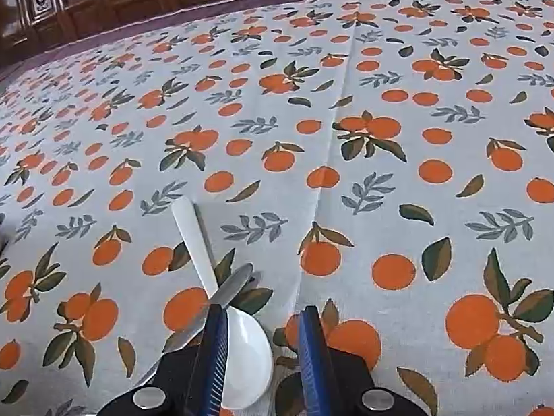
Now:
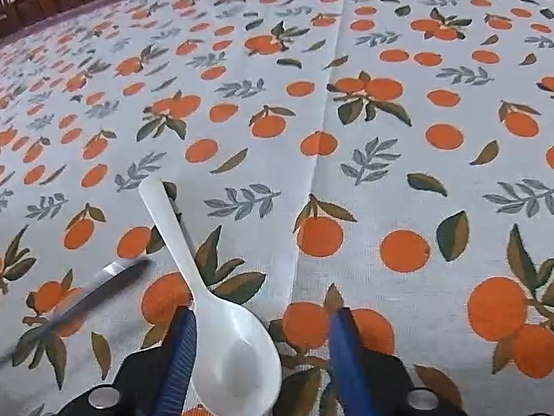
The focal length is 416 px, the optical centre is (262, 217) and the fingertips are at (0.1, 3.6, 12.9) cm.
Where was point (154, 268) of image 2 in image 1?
[176, 283]
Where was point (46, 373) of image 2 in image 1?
[75, 372]
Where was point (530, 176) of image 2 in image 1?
[510, 206]
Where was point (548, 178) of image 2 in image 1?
[527, 207]
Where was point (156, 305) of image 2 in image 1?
[176, 314]
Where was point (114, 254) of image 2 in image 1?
[140, 270]
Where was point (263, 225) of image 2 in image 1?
[272, 248]
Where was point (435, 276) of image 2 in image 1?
[419, 293]
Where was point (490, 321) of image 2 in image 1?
[465, 332]
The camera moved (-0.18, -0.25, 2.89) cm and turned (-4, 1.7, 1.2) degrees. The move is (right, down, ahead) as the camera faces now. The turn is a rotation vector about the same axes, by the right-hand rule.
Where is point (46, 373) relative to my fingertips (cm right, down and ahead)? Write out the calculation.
In image 1: (75, 372)
Lens distortion: large, but it has little effect on this depth
Corrected for the turn = (75, 372) rotated by (4, -1.7, -1.2) degrees = (68, 345)
Disparity in y = 345 - 373 = -28 px
Pixels from centre = 345 - 217 = 128 px
Depth = (focal length * move down - pixels from centre * move ahead) / disparity = (416 * (-0.25) - 128 * 2.89) / (-28) = (-104 - 369.92) / (-28) = -473.92 / (-28) = 16.9 cm
Right of the camera: about -10.3 cm
Down from the camera: about 7.4 cm
Offset = (right, down, depth) - fingertips = (-10.3, 7.4, 16.9) - (0.1, 3.6, 12.9) = (-10.4, 3.8, 4.0) cm
Would the fingertips close on that exact spot? no
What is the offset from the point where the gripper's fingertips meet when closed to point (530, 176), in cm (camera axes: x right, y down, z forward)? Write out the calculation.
In image 1: (510, 206)
Lens distortion: too large to triangulate
Depth: about 17.2 cm
Right of the camera: about 13.0 cm
Down from the camera: about -2.0 cm
Offset = (right, down, depth) - fingertips = (13.0, -2.0, 17.2) - (0.1, 3.6, 12.9) = (12.9, -5.6, 4.3) cm
Would the fingertips close on that exact spot? no
